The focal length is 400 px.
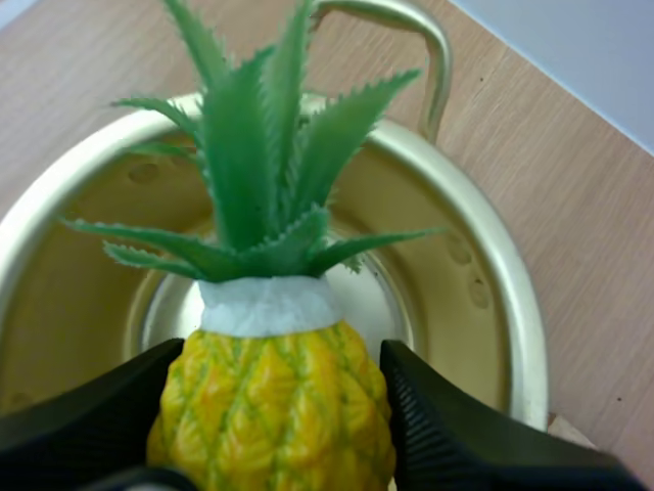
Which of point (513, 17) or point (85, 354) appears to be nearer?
point (85, 354)

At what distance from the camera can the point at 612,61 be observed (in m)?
0.217

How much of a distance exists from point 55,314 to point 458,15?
23.7 cm

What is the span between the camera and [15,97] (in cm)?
19.1

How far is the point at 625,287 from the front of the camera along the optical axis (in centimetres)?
19.3

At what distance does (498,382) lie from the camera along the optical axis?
0.117 metres

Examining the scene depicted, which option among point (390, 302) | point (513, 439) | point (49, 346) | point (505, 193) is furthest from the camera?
point (505, 193)

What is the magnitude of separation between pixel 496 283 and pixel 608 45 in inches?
7.63

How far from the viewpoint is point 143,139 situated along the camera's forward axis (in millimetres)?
119

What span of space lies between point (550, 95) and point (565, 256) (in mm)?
88

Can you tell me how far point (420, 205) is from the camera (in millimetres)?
133

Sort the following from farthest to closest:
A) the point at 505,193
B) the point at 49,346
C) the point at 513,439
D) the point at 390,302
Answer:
1. the point at 505,193
2. the point at 390,302
3. the point at 49,346
4. the point at 513,439

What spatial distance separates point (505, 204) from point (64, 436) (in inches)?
7.65

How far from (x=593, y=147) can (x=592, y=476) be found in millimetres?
207

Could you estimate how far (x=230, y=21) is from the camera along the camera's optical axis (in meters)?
0.207

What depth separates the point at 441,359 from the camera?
15.7 centimetres

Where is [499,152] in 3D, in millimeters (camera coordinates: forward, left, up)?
(203, -87, 50)

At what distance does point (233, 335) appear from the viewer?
0.276 ft

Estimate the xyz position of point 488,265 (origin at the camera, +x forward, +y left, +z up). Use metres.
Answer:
(0.117, -0.047, -0.005)

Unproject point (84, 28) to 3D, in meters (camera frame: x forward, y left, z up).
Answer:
(0.200, 0.125, 0.113)

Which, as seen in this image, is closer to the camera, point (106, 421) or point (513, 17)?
point (106, 421)

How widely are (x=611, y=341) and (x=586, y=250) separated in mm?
45

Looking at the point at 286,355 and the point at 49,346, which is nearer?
the point at 286,355
